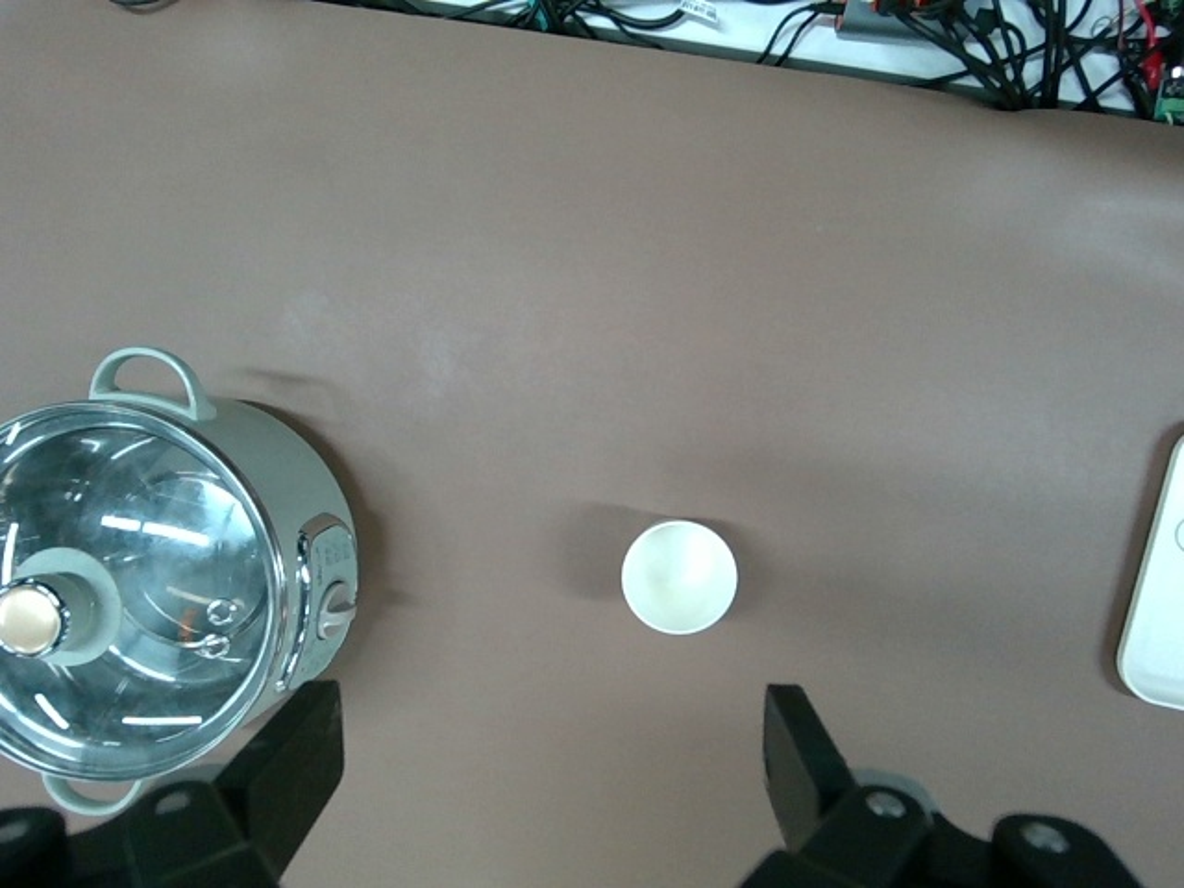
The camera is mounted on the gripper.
Q1. Does the cup seen at (679,574) measure less than 20 cm from side to side? Answer yes or no.
A1. Yes

